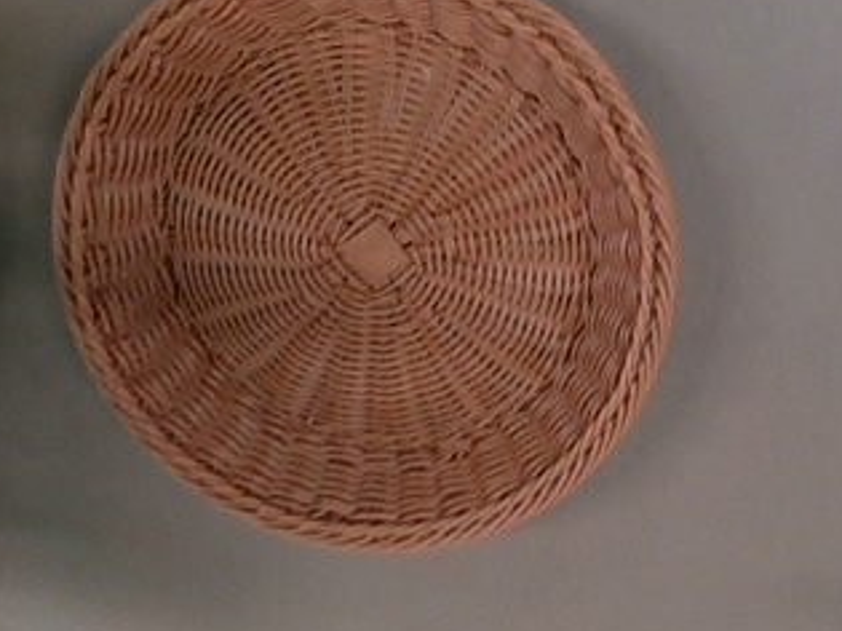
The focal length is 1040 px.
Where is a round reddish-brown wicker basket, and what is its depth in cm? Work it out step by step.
Pixel: (367, 207)
Opposite edges: (54, 243), (674, 243)
Size in the image = 674 - 54 = 620 px
Physical size ≈ 29.2 cm
Distance from the camera = focal length × physical size / size in the image = 1040 × 29.2 / 620 = 49.0 cm
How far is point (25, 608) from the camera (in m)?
0.634
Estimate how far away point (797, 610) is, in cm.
58.9
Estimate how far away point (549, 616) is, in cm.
60.4
